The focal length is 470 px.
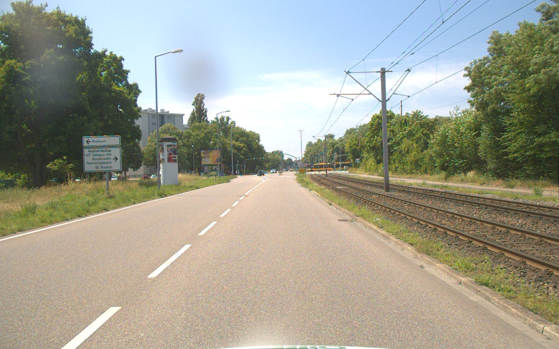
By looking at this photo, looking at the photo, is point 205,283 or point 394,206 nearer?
point 205,283

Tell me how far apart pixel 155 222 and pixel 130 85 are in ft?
117

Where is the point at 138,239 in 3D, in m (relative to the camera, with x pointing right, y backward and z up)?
(-3.21, -10.34, -1.42)

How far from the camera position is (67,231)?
1188 centimetres

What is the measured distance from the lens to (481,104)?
3512 centimetres

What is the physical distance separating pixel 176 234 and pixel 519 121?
26647mm

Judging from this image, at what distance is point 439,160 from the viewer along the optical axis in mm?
50999

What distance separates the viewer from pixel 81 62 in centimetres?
3890

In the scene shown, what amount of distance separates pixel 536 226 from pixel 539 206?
544 cm

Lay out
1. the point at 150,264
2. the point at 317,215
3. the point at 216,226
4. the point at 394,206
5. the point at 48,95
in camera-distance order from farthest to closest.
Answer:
the point at 48,95, the point at 394,206, the point at 317,215, the point at 216,226, the point at 150,264

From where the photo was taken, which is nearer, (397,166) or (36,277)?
(36,277)

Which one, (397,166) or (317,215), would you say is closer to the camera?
(317,215)

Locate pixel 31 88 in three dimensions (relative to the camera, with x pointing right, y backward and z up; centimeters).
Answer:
(-1855, -3454, 585)

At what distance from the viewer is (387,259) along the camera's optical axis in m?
8.27

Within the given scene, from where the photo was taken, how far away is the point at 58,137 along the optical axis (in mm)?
37319

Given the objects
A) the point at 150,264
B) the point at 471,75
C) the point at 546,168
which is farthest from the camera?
the point at 471,75

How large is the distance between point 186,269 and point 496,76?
32.4 meters

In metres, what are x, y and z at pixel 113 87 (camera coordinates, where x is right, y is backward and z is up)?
(-14.72, -40.58, 6.97)

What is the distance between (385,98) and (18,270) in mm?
25110

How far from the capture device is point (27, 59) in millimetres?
34561

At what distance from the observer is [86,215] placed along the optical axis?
15.7m

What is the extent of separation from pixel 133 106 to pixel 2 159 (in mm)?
12264

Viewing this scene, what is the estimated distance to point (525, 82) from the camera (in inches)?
1139
